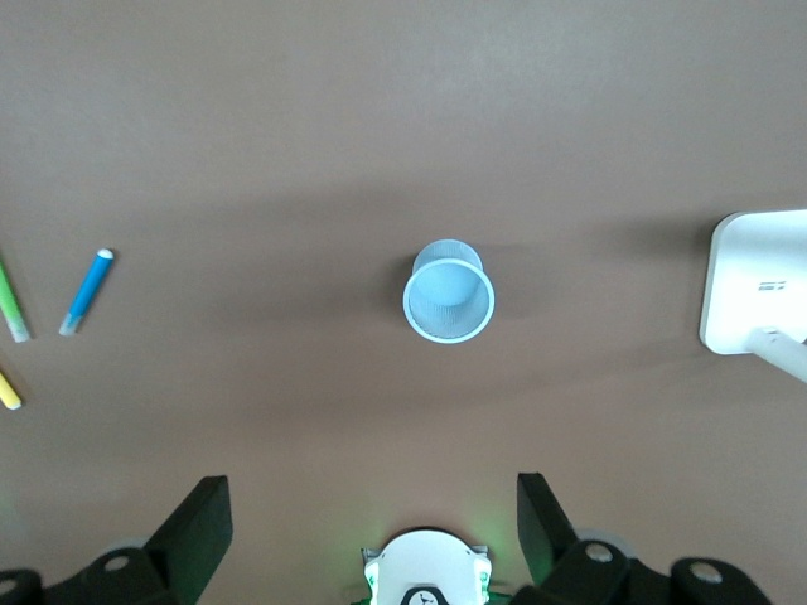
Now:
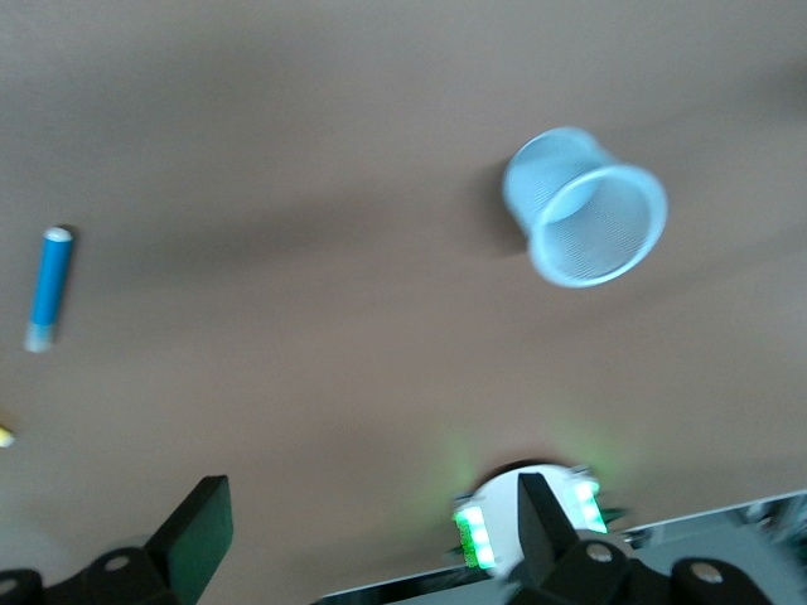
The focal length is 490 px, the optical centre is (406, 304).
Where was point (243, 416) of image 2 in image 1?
[197, 425]
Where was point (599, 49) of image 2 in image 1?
[476, 191]
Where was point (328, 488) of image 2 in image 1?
[253, 514]
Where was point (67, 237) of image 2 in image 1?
[110, 256]
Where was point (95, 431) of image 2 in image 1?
[83, 414]
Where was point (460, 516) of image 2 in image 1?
[368, 571]
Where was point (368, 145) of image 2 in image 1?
[318, 229]
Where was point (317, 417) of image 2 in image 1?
[254, 439]
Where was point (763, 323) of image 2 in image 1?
[632, 427]
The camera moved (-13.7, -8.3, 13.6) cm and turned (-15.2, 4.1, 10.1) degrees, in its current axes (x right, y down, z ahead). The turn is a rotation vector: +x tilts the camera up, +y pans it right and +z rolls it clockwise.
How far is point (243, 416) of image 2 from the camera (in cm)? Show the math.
In image 1: (197, 425)
Lens distortion: small
Corrected for the turn = (197, 425) rotated by (15.2, -4.1, -10.1) degrees = (177, 332)
Disparity in y = 332 - 416 = -84 px
Pixels from centre = 332 - 304 = 28 px
Depth = (focal length · move down - pixels from centre · move ahead) / disparity = (490 · (-8.3) - 28 · 13.6) / (-84) = (-4067 - 380.8) / (-84) = -4447.8 / (-84) = 53.0 cm
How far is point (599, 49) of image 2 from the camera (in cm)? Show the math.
In image 1: (476, 191)
Lens distortion: small
Corrected for the turn = (476, 191) rotated by (15.2, -4.1, -10.1) degrees = (411, 34)
Disparity in x = 411 - 599 = -188 px
Pixels from centre = 411 - 406 = 5 px
Depth = (focal length · move right - pixels from centre · move ahead) / disparity = (490 · (-13.7) - 5 · 13.6) / (-188) = (-6713 - 68) / (-188) = -6781 / (-188) = 36.1 cm
